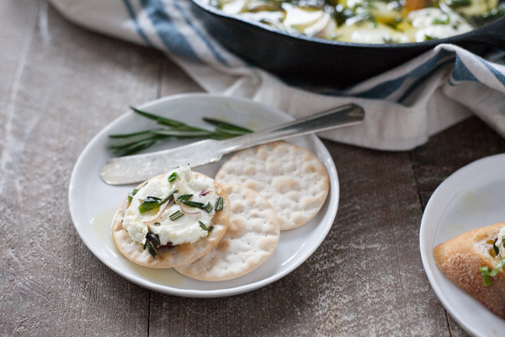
Confirm or deny: the round cracker @ 177,250 is wider than 13 centimetres.
Answer: nope
length the rosemary sprig please
Answer in centimetres.
Answer: 9.4 centimetres
If you measured the butter knife with a tape, what would you get along its longest side in centimetres?
Answer: 17.3 centimetres
How wide is the white plate @ 109,197 from the gripper's point of view in centimetres?
Answer: 16.2 centimetres
what is distance of the rosemary sprig to the camera
Answer in centimetres.
Answer: 43.9 centimetres
